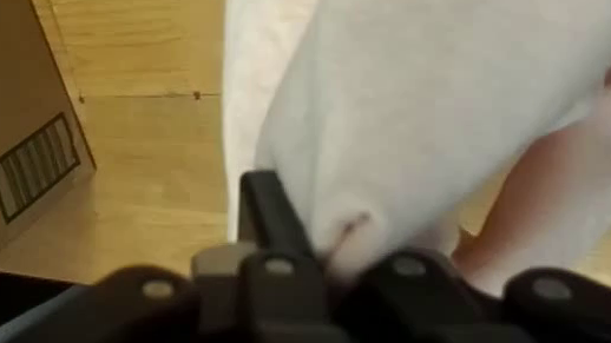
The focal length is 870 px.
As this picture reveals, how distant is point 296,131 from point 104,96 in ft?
1.272

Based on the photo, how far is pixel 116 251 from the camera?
0.590 m

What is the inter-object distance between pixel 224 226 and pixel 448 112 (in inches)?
15.77

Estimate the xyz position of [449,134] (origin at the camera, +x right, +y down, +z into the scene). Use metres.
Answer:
(0.023, -0.006, 0.148)

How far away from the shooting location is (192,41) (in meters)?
0.478

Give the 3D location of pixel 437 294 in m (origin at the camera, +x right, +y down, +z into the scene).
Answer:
(0.018, 0.017, 0.128)

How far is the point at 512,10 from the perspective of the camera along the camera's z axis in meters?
0.140

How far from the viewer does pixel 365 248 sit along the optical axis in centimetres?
14.3

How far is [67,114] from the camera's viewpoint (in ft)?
1.756

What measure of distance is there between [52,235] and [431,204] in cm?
50.2

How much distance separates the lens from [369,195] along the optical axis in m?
0.151

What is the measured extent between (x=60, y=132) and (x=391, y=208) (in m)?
0.413

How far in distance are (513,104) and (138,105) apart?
398 mm

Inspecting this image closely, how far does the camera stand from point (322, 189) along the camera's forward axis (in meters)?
0.156

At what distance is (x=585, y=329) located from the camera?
12.2cm

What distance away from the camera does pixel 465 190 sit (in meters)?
0.151

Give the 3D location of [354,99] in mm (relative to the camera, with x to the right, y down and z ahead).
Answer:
(8, -12, 151)

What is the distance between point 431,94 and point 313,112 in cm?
2.1
